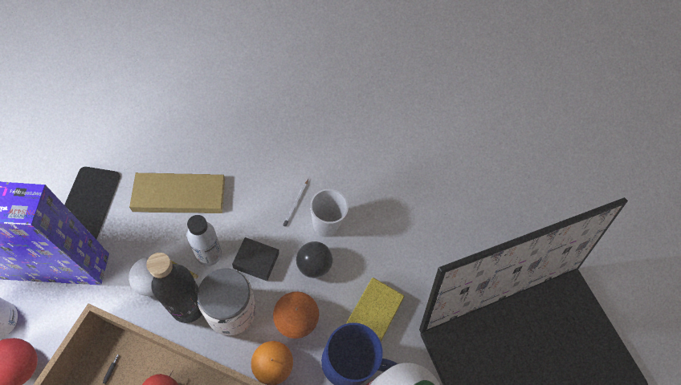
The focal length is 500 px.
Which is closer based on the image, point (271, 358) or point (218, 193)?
point (271, 358)

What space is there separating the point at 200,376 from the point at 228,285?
17.6 centimetres

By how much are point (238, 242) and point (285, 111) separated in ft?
1.02

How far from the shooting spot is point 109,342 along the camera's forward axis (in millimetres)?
820

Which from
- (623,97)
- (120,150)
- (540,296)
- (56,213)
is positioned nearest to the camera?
(56,213)

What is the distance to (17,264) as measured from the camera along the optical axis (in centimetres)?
77.0

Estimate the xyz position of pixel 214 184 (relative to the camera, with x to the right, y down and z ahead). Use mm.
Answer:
(-242, -16, 948)

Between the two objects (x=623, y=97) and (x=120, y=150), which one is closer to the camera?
(x=120, y=150)

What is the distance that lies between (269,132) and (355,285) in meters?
0.37

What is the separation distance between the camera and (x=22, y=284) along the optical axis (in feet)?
2.79

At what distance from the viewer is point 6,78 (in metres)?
1.03

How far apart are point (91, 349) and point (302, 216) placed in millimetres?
421

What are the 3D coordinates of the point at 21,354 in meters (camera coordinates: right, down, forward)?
(-0.481, 0.244, 0.747)

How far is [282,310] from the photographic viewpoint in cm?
81.0

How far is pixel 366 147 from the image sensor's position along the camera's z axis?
1048 millimetres

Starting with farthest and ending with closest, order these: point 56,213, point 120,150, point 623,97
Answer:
point 623,97 > point 120,150 > point 56,213

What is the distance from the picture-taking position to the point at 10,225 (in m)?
0.63

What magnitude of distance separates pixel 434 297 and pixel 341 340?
7.54 inches

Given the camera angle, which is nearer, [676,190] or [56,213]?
[56,213]

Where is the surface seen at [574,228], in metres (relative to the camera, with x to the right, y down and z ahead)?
(0.375, 0.058, 0.793)

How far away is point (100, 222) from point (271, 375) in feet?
1.40

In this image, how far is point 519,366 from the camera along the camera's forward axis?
86.2cm

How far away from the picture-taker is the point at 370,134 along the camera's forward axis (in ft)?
3.49
